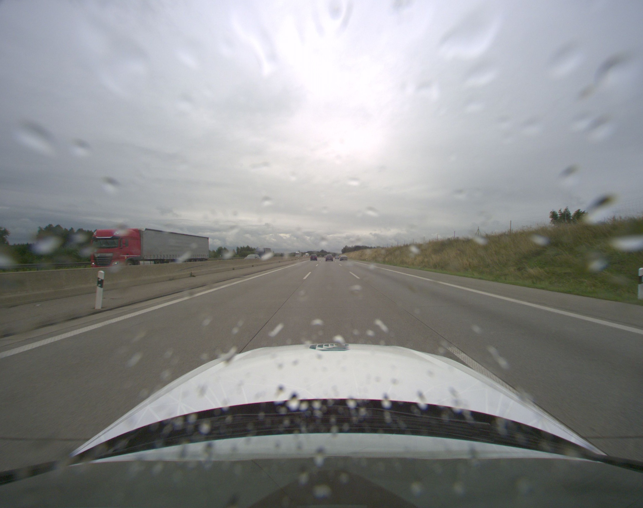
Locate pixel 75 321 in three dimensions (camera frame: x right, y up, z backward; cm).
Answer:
(-602, -165, -579)

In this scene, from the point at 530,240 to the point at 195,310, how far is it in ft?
72.6

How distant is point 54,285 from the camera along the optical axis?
7.61 metres

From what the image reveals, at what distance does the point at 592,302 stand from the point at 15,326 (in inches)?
583

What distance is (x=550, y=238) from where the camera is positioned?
54.4 feet

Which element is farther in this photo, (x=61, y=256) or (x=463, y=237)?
(x=61, y=256)

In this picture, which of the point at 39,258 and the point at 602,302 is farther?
the point at 39,258

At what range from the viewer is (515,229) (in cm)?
2174

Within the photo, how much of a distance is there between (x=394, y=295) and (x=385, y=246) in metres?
61.9

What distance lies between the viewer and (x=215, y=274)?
17.1m

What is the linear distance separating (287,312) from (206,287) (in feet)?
24.0

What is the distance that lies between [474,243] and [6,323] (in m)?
30.7

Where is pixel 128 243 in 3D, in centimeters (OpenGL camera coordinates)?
(-2019, 90, -2462)

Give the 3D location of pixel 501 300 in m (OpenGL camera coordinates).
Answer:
(5.58, -1.50, -7.65)

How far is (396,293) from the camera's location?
9.27 m

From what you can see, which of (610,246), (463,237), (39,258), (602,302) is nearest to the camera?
(602,302)

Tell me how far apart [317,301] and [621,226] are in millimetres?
17627

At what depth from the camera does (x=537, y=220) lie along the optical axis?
765 inches

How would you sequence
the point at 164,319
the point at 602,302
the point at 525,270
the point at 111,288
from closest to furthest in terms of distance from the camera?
the point at 164,319
the point at 602,302
the point at 111,288
the point at 525,270

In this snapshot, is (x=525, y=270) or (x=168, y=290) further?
(x=525, y=270)

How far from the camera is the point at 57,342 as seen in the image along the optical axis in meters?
4.36

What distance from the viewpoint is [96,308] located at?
703cm

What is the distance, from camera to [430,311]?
249 inches
